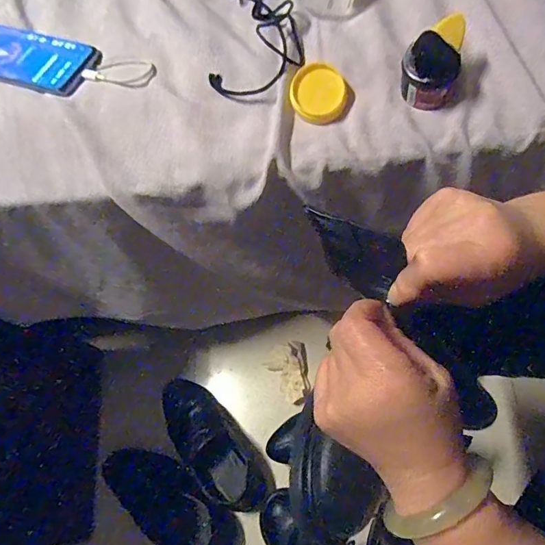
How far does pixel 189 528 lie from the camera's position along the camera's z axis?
730mm

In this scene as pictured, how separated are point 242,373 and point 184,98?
530mm

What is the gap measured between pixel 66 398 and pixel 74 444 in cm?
8.0

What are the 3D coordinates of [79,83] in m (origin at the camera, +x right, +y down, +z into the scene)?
(-0.190, -0.189, 0.505)

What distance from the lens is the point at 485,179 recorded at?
1.462ft

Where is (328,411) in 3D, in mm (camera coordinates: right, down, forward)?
(33, 80, 235)

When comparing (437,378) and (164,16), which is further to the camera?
(164,16)

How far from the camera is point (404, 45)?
0.45m

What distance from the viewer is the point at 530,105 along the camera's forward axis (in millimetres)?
415

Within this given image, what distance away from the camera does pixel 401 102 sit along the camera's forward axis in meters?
0.45

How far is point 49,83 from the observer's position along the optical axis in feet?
1.68

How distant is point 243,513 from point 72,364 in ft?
1.33

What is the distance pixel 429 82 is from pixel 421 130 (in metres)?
0.04

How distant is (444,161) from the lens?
0.44 meters

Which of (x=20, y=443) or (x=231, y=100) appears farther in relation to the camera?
(x=20, y=443)

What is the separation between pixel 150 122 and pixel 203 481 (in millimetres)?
598

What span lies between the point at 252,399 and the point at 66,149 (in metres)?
0.53

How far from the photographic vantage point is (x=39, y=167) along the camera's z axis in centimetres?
50.0

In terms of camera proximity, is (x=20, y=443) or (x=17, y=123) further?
(x=20, y=443)

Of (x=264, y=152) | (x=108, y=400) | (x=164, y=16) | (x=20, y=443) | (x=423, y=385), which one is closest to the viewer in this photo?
(x=423, y=385)

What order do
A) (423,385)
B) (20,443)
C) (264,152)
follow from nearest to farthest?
(423,385), (264,152), (20,443)

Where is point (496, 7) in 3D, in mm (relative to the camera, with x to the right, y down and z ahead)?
(238, -276, 453)

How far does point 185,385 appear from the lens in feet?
2.82
